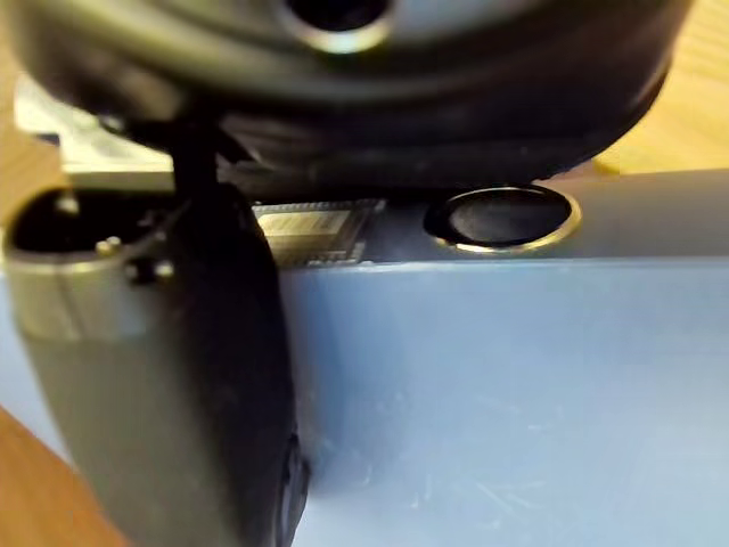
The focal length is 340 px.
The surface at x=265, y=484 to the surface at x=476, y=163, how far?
3.5 in
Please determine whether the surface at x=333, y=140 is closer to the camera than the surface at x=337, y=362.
yes
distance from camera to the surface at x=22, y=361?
3.7 in
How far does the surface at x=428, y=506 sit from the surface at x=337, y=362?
2.2 in
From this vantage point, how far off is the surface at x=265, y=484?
3.2 in
